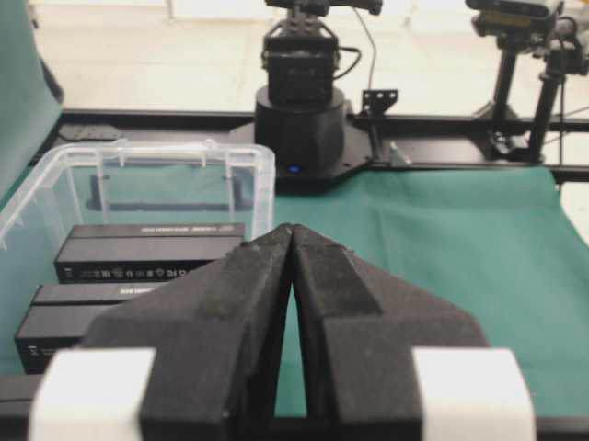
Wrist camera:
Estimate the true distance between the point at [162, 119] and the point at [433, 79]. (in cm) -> 219.9 cm
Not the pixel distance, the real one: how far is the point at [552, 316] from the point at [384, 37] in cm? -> 354.7 cm
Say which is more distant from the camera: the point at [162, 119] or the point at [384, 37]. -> the point at [384, 37]
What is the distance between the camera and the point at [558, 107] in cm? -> 92.0 cm
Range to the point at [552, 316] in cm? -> 9.3 cm
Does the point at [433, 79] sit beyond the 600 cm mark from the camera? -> no
